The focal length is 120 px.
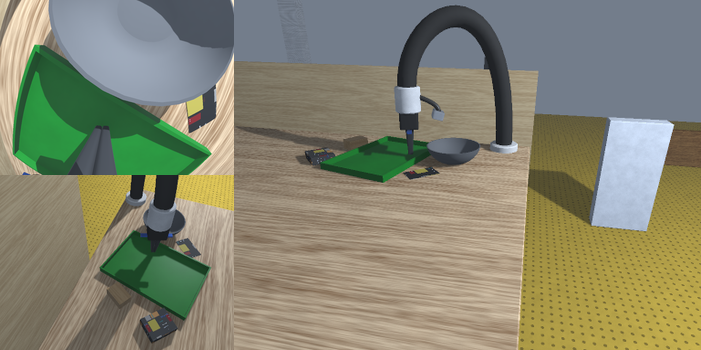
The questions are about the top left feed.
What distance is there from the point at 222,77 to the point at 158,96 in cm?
12.7

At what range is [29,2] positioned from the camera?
92 mm

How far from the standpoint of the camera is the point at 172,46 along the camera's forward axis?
0.348 feet

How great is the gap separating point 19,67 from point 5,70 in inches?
1.41

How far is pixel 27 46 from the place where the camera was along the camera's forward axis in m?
0.107

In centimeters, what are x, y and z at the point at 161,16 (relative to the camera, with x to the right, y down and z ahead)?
(4.4, -7.1, 9.9)

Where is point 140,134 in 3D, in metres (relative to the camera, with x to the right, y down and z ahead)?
(0.029, 0.057, 0.136)

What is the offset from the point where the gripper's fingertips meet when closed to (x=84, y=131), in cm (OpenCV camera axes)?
(-2.3, 0.6, 1.0)

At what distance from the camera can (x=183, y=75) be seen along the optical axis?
0.092 meters

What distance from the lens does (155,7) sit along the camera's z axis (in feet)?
0.316

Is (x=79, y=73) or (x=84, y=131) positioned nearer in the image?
(x=79, y=73)

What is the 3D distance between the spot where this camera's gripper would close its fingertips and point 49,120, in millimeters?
71

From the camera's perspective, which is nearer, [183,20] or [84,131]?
[183,20]

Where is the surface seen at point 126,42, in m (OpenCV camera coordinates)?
(0.009, -0.042, 0.105)

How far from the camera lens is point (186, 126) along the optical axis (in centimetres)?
13.9

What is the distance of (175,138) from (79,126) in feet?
0.421

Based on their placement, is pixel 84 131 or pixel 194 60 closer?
pixel 194 60

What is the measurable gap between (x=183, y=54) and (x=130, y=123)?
9.4cm

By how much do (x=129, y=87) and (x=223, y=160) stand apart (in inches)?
13.77

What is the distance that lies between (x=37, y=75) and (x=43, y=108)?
4.2cm

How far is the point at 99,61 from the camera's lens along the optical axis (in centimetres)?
8.7

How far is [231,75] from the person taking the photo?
0.392 feet

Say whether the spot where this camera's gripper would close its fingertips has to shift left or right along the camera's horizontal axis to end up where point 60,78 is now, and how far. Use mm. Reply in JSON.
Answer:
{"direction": "left", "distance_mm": 44}

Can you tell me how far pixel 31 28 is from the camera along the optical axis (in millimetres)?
102
